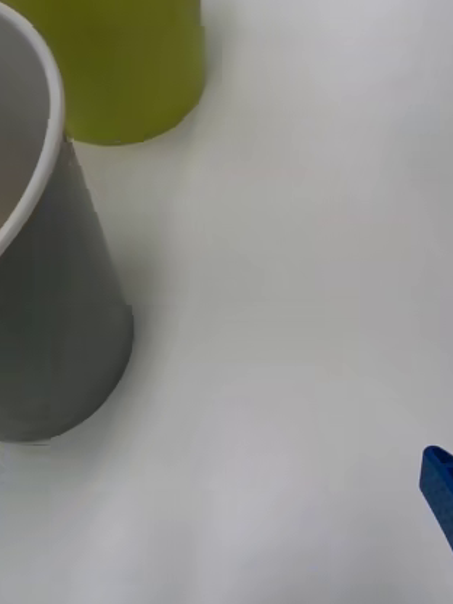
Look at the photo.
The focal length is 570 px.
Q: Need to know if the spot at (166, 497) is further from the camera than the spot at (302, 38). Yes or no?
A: No.
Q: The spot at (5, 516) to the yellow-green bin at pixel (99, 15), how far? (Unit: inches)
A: 13.8 inches.
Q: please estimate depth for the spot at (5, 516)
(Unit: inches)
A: 15.2 inches.
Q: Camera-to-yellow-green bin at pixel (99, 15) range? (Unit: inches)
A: 15.4 inches.
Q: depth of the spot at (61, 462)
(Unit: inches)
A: 15.7 inches.
